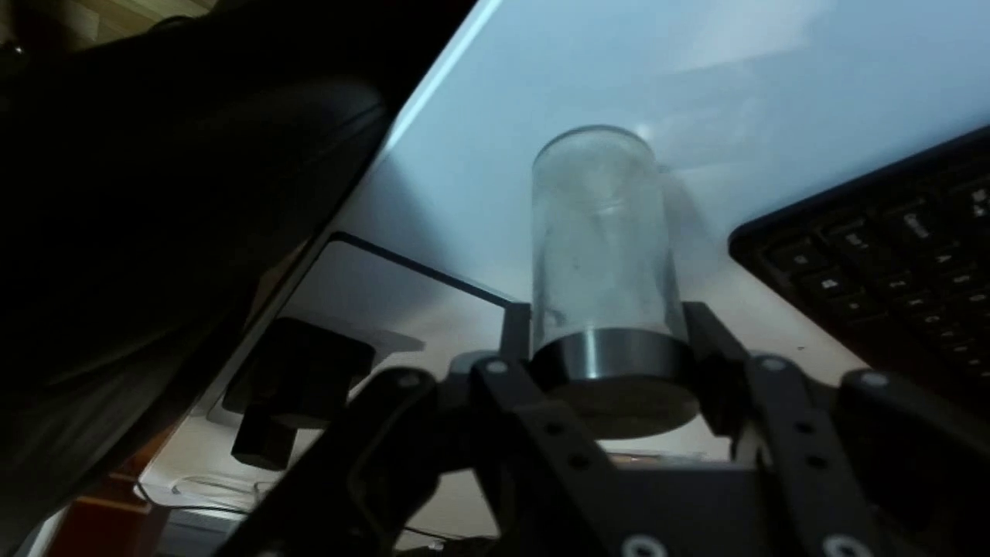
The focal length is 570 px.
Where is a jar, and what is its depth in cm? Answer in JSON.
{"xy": [602, 255], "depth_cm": 15.6}
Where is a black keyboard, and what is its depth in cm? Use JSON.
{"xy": [912, 263], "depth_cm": 21.4}
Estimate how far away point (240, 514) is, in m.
0.735
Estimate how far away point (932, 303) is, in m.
0.232
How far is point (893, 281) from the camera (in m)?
0.224
